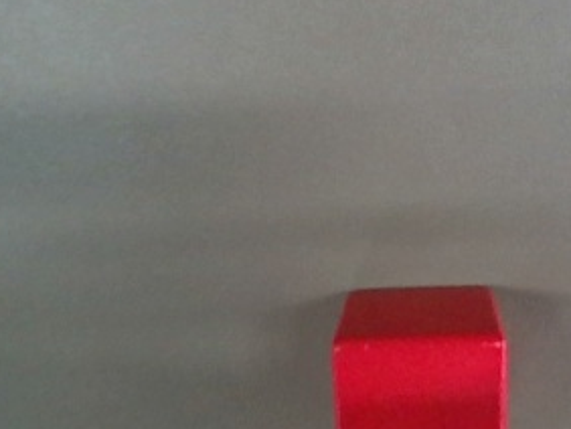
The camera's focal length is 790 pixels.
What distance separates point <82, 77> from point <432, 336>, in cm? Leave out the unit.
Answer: 13.7
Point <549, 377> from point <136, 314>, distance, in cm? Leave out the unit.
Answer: 14.2
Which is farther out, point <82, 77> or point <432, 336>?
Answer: point <82, 77>
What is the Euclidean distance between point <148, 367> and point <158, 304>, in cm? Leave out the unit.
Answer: 2.3
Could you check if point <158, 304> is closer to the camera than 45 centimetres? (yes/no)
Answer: yes
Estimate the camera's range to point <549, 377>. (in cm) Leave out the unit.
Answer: 25.5
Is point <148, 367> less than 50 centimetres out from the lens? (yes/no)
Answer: yes
